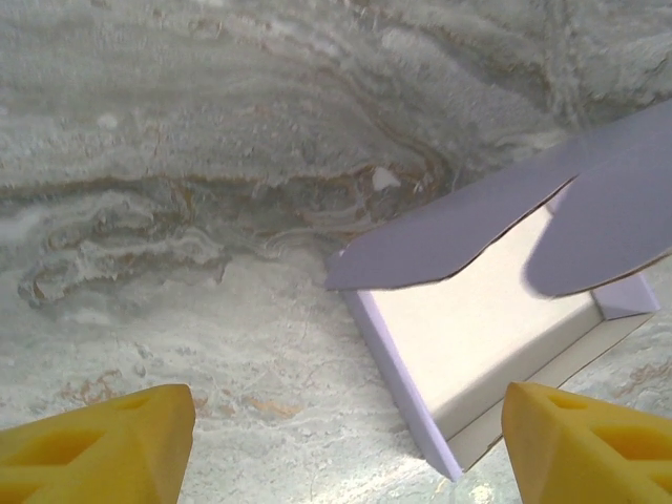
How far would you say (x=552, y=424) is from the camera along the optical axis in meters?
0.072

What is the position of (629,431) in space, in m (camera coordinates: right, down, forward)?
(0.049, 0.030, 0.069)

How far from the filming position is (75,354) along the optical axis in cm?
21.3

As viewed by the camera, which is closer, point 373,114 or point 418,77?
point 373,114

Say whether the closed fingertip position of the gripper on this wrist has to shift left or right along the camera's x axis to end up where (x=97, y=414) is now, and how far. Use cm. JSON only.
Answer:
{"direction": "left", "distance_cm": 4.6}

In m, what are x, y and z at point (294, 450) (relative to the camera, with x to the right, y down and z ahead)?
(-0.027, 0.114, 0.236)

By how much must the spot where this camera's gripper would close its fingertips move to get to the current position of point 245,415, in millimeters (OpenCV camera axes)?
(-56, 57, 139)

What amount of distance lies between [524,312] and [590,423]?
0.258 meters

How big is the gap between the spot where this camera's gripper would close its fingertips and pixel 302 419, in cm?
16.3

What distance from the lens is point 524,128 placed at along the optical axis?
351 millimetres

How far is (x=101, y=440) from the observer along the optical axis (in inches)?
2.61

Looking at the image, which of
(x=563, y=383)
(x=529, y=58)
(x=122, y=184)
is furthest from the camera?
(x=529, y=58)

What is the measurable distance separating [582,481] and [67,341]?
23.5cm

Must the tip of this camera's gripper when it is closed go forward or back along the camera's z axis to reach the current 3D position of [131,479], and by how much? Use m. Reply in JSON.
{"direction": "back", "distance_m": 0.025}

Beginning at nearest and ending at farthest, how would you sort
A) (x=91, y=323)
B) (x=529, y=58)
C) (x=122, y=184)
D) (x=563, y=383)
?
1. (x=91, y=323)
2. (x=122, y=184)
3. (x=563, y=383)
4. (x=529, y=58)

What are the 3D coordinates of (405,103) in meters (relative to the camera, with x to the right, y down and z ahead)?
(0.050, -0.115, 0.317)

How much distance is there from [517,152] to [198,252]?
0.867 feet

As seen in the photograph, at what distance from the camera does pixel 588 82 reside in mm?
392

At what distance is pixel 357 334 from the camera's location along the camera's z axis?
26.4cm

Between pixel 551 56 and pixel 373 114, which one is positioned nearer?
pixel 373 114

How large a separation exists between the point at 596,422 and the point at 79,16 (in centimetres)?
32.7

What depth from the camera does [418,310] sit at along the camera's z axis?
281 mm

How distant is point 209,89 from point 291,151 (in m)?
0.066

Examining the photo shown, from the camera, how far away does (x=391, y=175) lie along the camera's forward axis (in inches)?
11.74

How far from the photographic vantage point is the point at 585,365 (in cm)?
30.1

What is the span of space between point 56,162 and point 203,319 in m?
0.121

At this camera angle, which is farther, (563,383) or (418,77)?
(418,77)
